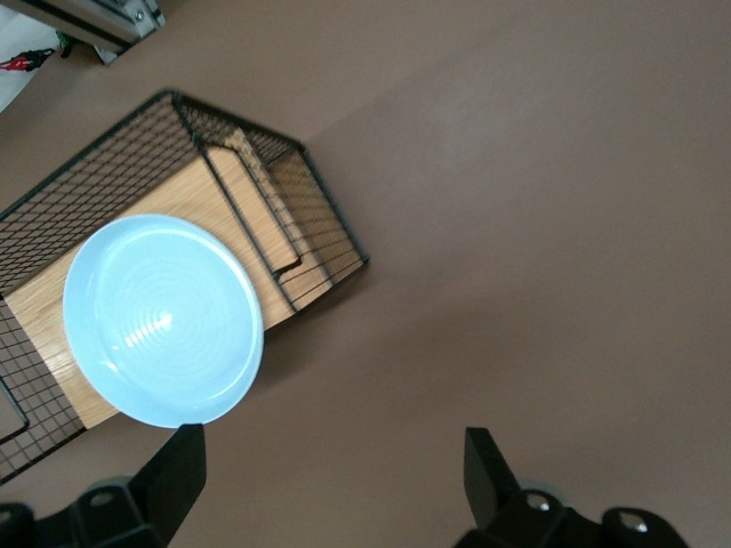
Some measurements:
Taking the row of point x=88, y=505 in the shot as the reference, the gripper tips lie above it.
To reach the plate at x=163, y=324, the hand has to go left.
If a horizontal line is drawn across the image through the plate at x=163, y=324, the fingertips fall below it.
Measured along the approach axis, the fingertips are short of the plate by 231 mm.
